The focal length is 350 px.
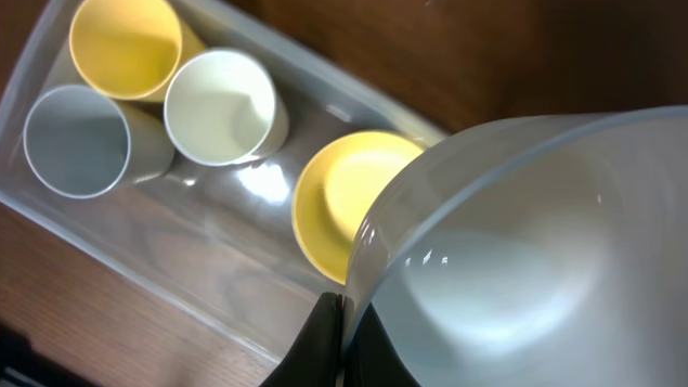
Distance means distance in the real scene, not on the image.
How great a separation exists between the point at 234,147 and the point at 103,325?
0.818ft

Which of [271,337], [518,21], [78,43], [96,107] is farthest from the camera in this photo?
[271,337]

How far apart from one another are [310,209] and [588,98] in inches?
10.32

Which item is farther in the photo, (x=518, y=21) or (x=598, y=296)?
(x=518, y=21)

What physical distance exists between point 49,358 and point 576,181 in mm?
473

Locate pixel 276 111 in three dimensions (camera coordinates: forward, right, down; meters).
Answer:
(0.232, -0.045, -0.055)

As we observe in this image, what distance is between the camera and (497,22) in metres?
0.30

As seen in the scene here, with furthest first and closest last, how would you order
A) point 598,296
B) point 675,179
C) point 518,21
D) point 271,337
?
point 271,337 > point 518,21 > point 598,296 > point 675,179

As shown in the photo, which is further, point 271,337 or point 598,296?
point 271,337

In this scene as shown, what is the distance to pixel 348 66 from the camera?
1.027 feet

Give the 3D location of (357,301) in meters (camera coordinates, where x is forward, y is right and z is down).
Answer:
(0.077, 0.003, 0.024)

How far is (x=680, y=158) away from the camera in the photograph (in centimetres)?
10.9

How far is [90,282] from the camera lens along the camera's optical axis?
0.34 m

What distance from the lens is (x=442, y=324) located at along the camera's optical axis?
0.459 ft

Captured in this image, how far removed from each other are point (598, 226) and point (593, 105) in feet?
0.77

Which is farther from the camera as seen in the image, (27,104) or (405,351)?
(27,104)

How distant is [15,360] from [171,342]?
0.16 metres

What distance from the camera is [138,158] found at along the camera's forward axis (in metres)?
0.25

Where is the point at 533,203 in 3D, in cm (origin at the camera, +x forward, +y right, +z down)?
(13.0, 7.0, 0.4)

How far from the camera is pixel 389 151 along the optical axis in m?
0.26

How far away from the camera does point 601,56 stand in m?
0.30

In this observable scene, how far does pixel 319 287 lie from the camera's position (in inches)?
13.07

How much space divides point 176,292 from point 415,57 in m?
0.31
